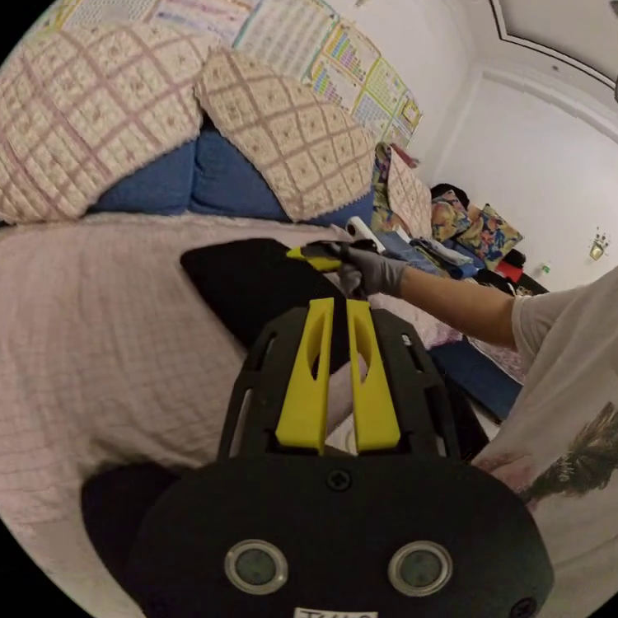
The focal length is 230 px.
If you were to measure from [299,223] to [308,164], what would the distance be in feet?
1.100

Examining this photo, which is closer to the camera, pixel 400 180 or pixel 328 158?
pixel 328 158

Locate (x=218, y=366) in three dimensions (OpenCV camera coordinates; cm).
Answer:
(-15.7, 9.8, 38.3)

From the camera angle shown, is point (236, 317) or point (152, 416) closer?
point (152, 416)

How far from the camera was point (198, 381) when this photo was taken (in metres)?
0.345

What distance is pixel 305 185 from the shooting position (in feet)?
3.636

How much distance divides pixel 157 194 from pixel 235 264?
50.0cm

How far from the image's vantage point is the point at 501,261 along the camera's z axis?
2.277 metres

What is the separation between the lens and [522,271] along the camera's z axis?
7.315 feet

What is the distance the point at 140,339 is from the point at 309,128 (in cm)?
124.1

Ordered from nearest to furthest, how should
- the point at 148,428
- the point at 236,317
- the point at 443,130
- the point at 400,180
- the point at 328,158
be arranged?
the point at 148,428
the point at 236,317
the point at 328,158
the point at 400,180
the point at 443,130

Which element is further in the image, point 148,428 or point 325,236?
point 325,236

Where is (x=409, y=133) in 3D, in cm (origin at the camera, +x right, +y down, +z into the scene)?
(118.9, -222.4, 222.2)

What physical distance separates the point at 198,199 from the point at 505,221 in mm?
3510

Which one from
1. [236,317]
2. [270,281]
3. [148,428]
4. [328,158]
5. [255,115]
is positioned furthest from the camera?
[328,158]

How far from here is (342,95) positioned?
1453 millimetres

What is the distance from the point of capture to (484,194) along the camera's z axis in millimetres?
2407

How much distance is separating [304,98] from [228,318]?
3.984 ft

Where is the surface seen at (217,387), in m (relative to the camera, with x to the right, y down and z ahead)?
(-0.150, 0.125, 0.350)

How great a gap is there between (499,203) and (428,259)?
8.006ft

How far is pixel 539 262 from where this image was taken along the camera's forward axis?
80.75 inches

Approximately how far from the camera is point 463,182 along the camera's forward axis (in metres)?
2.569

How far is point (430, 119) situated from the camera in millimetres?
2249
